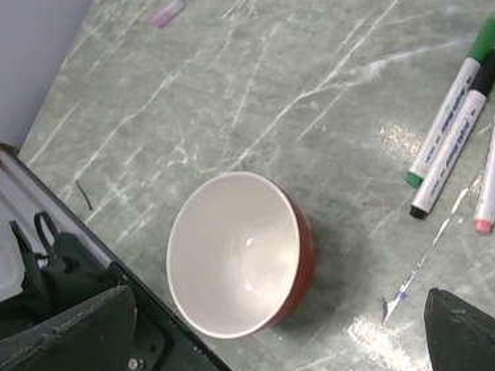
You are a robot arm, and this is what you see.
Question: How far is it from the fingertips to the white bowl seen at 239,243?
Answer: ~264 mm.

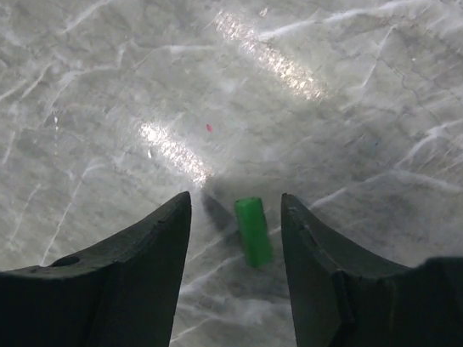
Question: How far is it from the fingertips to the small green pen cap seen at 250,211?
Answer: ~11 mm.

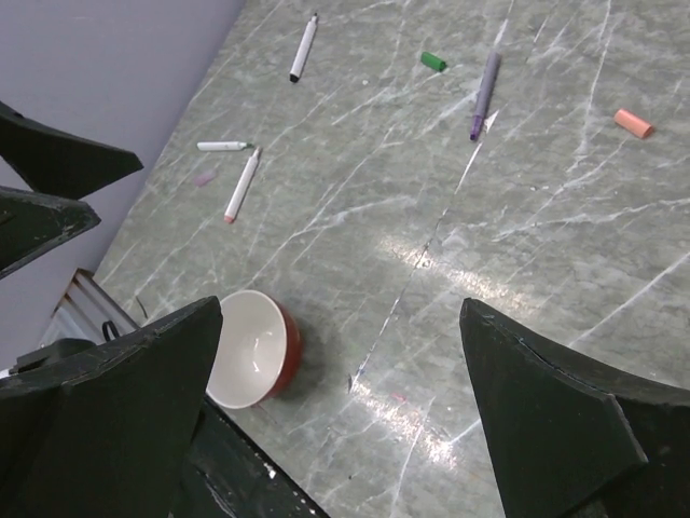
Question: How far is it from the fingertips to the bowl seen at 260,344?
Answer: ~345 mm.

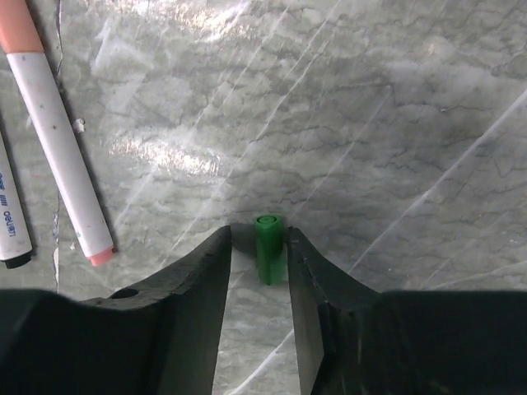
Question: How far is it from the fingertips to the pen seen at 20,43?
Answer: ~119 mm.

